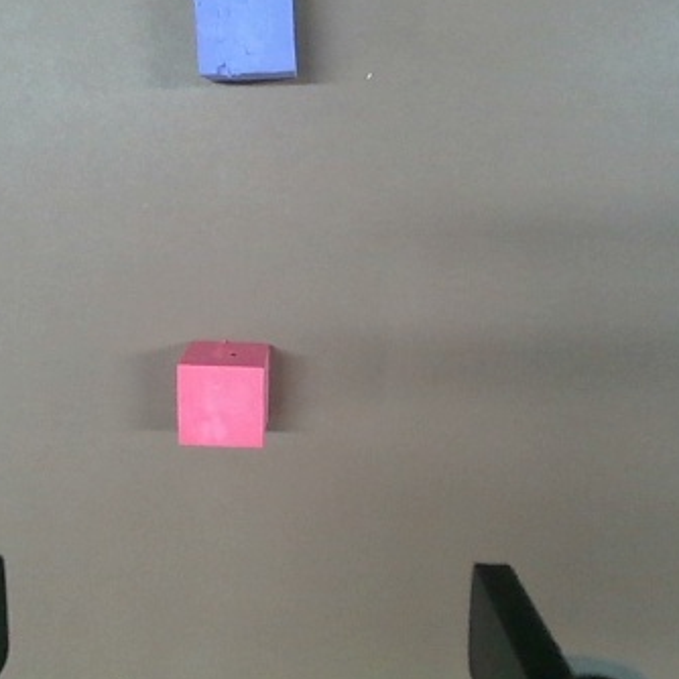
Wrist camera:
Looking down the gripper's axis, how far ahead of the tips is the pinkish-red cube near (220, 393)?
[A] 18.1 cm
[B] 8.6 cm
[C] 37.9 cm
C
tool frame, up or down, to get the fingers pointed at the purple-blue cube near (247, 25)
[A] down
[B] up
B
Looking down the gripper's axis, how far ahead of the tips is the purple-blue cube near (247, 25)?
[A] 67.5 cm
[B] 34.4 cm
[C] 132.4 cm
B
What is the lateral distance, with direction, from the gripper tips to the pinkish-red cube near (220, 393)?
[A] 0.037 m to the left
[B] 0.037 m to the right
A
